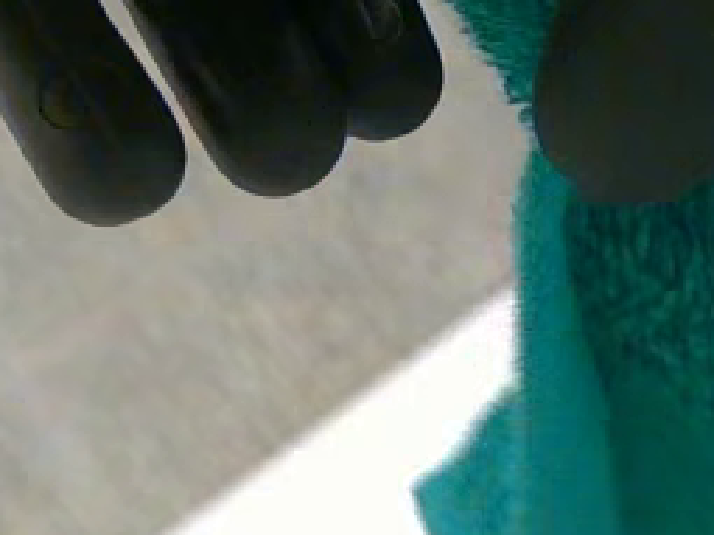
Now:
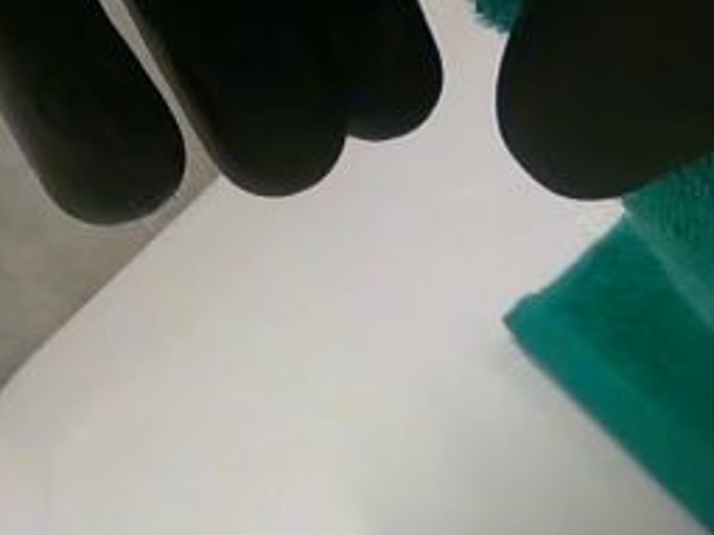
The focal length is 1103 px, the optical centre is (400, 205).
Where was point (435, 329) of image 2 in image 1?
out of view
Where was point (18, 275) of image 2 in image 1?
out of view
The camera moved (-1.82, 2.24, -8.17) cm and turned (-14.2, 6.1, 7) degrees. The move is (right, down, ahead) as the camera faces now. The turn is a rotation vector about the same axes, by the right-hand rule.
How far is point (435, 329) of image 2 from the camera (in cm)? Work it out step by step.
Match in image 1: out of view, so can't triangulate
Depth ~ 37.9 cm
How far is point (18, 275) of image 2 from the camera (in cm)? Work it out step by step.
Match in image 1: out of view, so can't triangulate
Depth ~ 69.2 cm
